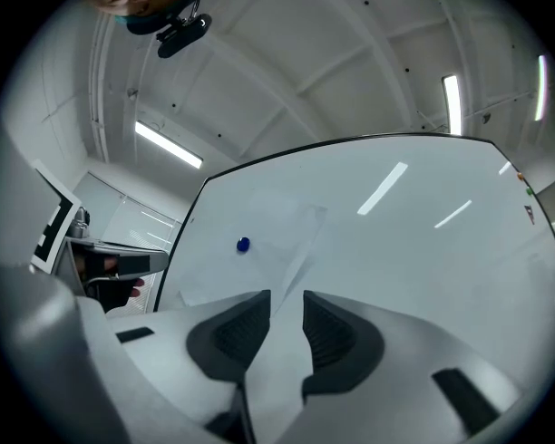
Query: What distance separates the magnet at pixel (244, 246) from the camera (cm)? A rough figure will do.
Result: 27 centimeters
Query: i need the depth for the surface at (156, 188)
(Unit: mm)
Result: 2377 millimeters
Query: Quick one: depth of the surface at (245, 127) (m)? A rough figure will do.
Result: 2.25 meters
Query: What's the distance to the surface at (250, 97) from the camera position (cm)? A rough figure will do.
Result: 179 centimeters
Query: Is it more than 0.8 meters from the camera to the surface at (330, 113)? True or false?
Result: True
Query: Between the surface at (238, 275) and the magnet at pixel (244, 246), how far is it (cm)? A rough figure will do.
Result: 6 centimeters
